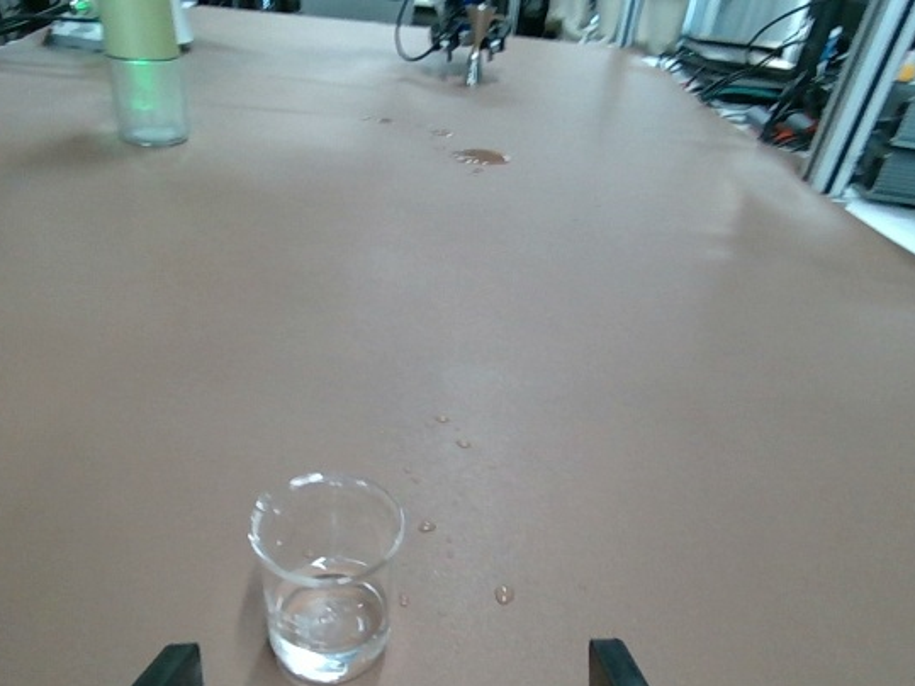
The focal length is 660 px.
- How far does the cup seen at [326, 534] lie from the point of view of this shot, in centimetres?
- The depth of the cup seen at [326, 534] is 23 centimetres.
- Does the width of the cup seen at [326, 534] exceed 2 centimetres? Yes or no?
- Yes.
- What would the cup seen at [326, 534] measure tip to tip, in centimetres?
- The length of the cup seen at [326, 534] is about 7 centimetres.
